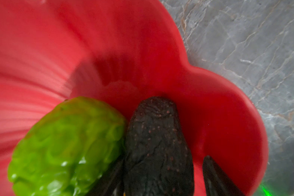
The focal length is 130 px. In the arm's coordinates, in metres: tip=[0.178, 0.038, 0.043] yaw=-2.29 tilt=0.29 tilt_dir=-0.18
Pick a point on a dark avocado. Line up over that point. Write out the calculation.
Dark avocado: at (159, 147)
Going straight down, the gripper lands at: (164, 160)
Offset right in the picture ≈ -0.001 m
Offset up in the picture ≈ 0.019 m
Picture right, in the arm's axes = (cos(yaw), sin(yaw)) = (cos(-2.29), sin(-2.29)) = (-0.659, -0.752)
Picture up, in the arm's axes = (-sin(yaw), cos(yaw)) = (0.752, -0.659)
Move = offset right × picture right + offset up × picture up = -0.001 × (-0.659, -0.752) + 0.019 × (0.752, -0.659) = (0.015, -0.012) m
Target = tip + move = (0.178, 0.038) + (0.015, -0.012) = (0.193, 0.026) m
Distance to move = √(0.015² + (-0.012)²) = 0.019 m
Lined up before the move (within 0.02 m)? 0.019 < 0.02, so yes
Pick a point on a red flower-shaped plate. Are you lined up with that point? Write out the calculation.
Red flower-shaped plate: at (110, 35)
Going straight down, the gripper lands at: (164, 160)
Offset right in the picture ≈ -0.038 m
Offset up in the picture ≈ 0.085 m
Picture right, in the arm's axes = (cos(yaw), sin(yaw)) = (cos(-2.29), sin(-2.29)) = (-0.659, -0.752)
Picture up, in the arm's axes = (-sin(yaw), cos(yaw)) = (0.752, -0.659)
Move = offset right × picture right + offset up × picture up = -0.038 × (-0.659, -0.752) + 0.085 × (0.752, -0.659) = (0.089, -0.027) m
Target = tip + move = (0.178, 0.038) + (0.089, -0.027) = (0.267, 0.011) m
Distance to move = √(0.089² + (-0.027)²) = 0.093 m
Lined up (within 0.02 m)? 0.093 ≥ 0.02, so no
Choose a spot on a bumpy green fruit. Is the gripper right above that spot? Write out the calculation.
Bumpy green fruit: at (68, 147)
Going straight down, the gripper lands at: (164, 160)
Offset right in the picture ≈ -0.052 m
Offset up in the picture ≈ 0.023 m
Picture right, in the arm's axes = (cos(yaw), sin(yaw)) = (cos(-2.29), sin(-2.29)) = (-0.659, -0.752)
Picture up, in the arm's axes = (-sin(yaw), cos(yaw)) = (0.752, -0.659)
Move = offset right × picture right + offset up × picture up = -0.052 × (-0.659, -0.752) + 0.023 × (0.752, -0.659) = (0.052, 0.024) m
Target = tip + move = (0.178, 0.038) + (0.052, 0.024) = (0.230, 0.062) m
Distance to move = √(0.052² + 0.024²) = 0.057 m
Lined up (within 0.02 m)? 0.057 ≥ 0.02, so no
